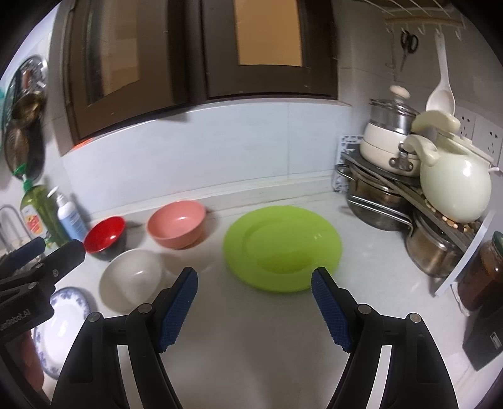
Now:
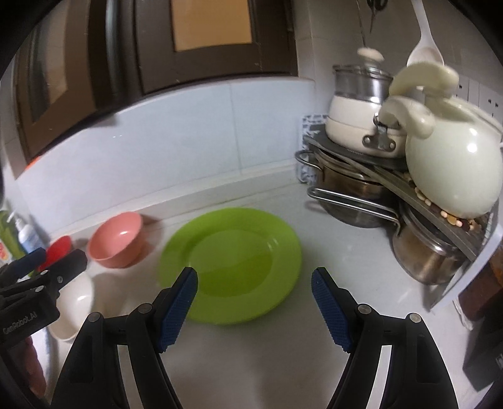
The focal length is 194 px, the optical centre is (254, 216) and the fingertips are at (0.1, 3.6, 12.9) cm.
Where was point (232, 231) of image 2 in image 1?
[282, 225]
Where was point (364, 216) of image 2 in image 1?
[385, 220]
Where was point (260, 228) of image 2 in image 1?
[303, 225]
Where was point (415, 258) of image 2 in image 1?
[424, 254]
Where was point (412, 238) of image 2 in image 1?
[422, 237]
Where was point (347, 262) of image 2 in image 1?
[367, 257]
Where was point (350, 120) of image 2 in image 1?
[380, 144]
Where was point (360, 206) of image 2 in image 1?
[384, 211]
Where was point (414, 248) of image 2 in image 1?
[423, 245]
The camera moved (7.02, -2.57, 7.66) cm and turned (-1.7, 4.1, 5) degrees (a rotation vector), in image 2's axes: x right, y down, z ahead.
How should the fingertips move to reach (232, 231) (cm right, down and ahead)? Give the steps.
Match in image 1: (282, 225)
Lens distortion: small
With the camera's turn undone = (282, 225) rotated by (1.7, -4.1, -5) degrees = (268, 217)
Shift in x = 268 − 232 = 36 px
Pixels from centre = 268 − 254 = 14 px
Depth = (focal length × move right − pixels from centre × move ahead) / shift = (194 × 7.02 − 14 × 7.66) / 36 = (1361.88 − 107.24) / 36 = 1254.64 / 36 = 34.9 cm
Right of the camera = (x − centre x) × depth / focal length = (232 − 254) × 34.9 / 194 = -4.0 cm
Down from the camera = (y − centre y) × depth / focal length = (231 − 216) × 34.9 / 194 = 2.7 cm
From the fingertips = (right, down, depth) − fingertips = (-4.0, 2.7, 34.9) − (0.1, 3.6, 12.9) = (-4.1, -0.9, 22.0) cm
Is that point where the fingertips would close? no
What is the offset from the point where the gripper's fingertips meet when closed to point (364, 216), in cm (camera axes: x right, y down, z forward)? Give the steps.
Match in image 1: (385, 220)
Lens distortion: too large to triangulate
Depth by eye ≈ 30.3 cm
Right of the camera ≈ 19.4 cm
Down from the camera ≈ 0.0 cm
From the fingertips = (right, down, depth) − fingertips = (19.4, 0.0, 30.3) − (0.1, 3.6, 12.9) = (19.3, -3.6, 17.4) cm
Is that point where the fingertips would close? no
